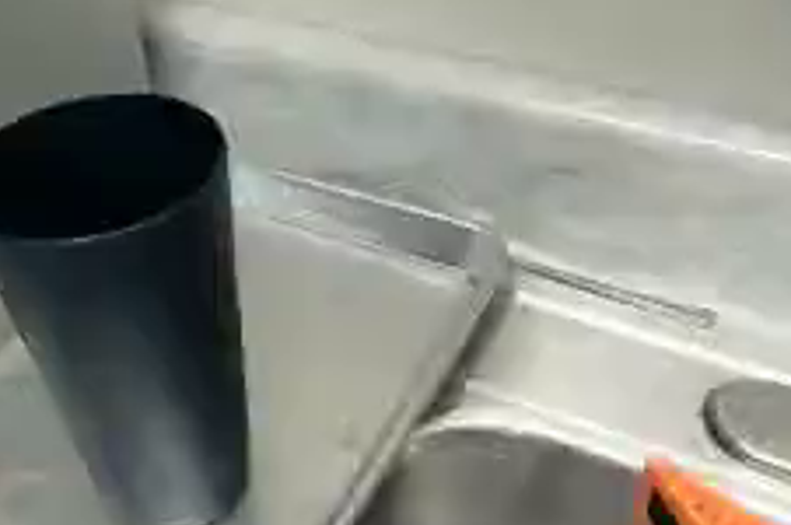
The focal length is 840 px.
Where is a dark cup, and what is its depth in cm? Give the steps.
Location: (96, 201)
Edge pixels: (59, 103), (242, 493)
Size in the image = √((242 − 59)² + (493 − 103)²) = 431 px
Physical size ≈ 17.4 cm
Distance = focal length × physical size ÷ size in the image = 840 × 17.4 ÷ 431 = 33.9 cm
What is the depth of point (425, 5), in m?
0.463
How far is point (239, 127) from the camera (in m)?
0.543
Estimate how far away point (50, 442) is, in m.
0.396
